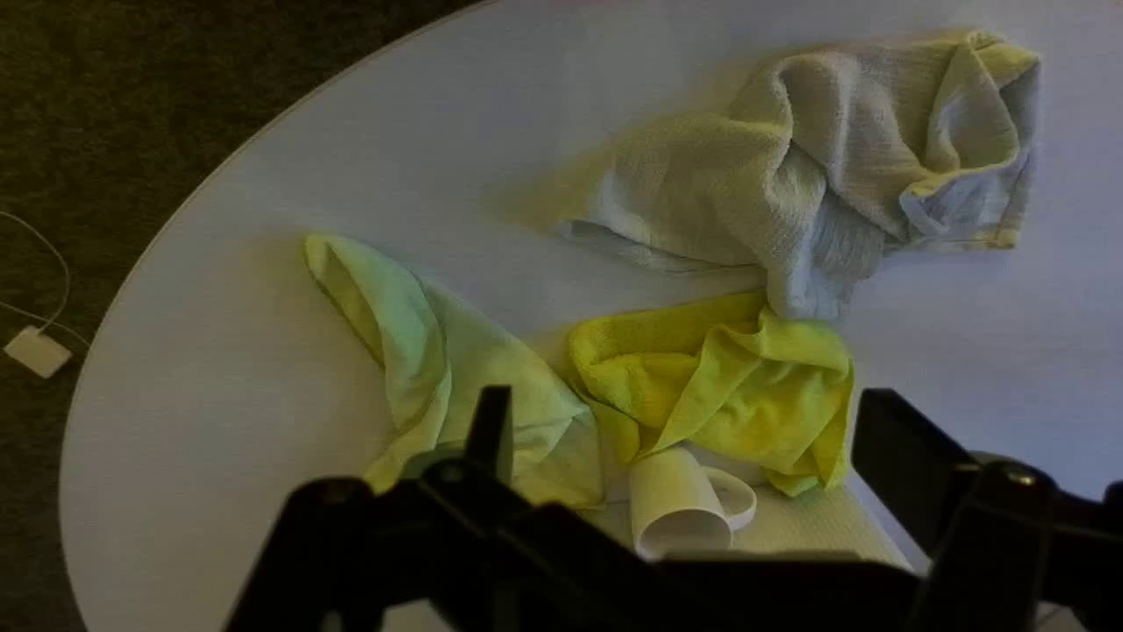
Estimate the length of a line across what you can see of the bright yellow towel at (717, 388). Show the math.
Physical size ≈ 24.5 cm
Opposite edges: (578, 378), (848, 399)
Size in the image = √((848 - 578)² + (399 - 378)²) = 271 px
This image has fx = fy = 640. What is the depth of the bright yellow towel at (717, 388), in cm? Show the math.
Depth = focal length × physical size / size in the image = 640 × 24.5 / 271 = 57.9 cm
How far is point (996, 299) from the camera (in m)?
0.558
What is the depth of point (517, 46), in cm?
44.3
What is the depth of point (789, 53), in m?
0.450
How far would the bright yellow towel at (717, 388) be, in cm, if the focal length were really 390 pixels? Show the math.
Depth = focal length × physical size / size in the image = 390 × 24.5 / 271 = 35.3 cm
